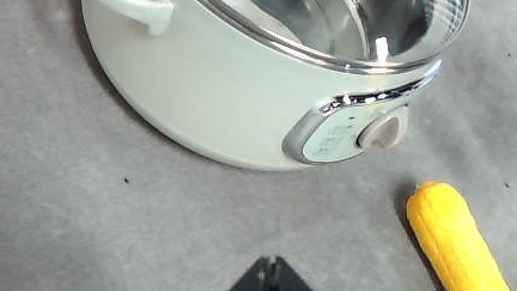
Q1. Which direction, left or right, would a camera pan that heads away from the corn?
a: left
b: right
A1. a

Q2. Moving the corn which way, left or right, would make it less off-centre in the picture?
a: right
b: left
A2. b

